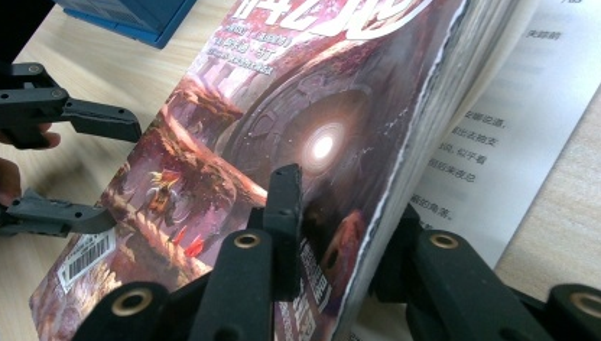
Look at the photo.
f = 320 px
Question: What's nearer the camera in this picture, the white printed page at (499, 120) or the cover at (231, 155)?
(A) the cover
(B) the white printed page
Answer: B

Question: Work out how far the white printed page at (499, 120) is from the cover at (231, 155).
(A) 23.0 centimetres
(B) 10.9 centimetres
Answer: B

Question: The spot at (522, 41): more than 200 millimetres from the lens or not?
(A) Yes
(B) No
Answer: B

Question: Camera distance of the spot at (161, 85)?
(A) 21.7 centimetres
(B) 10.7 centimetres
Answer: A

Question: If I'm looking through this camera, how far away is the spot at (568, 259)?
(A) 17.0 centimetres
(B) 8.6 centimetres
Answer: B

